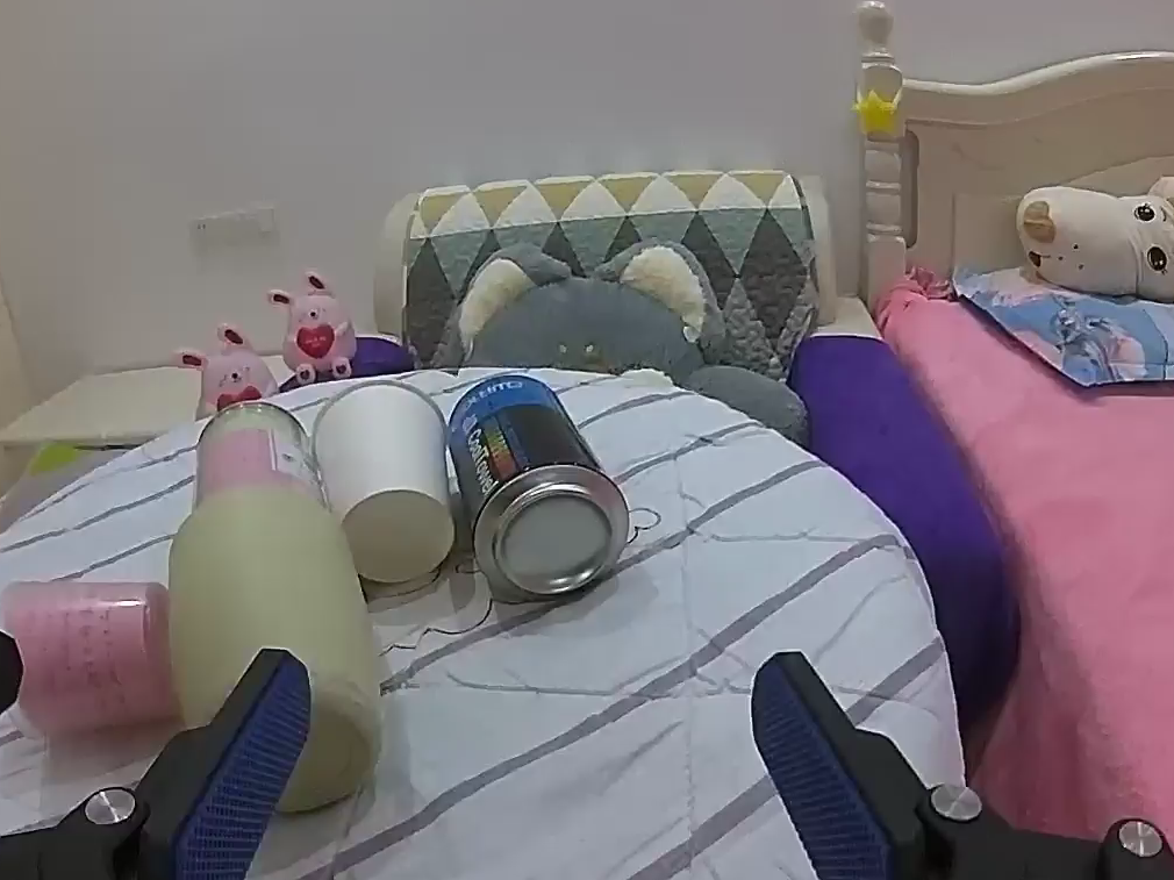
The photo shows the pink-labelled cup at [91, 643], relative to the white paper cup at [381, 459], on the left.
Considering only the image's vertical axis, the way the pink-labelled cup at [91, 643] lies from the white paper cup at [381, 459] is down.
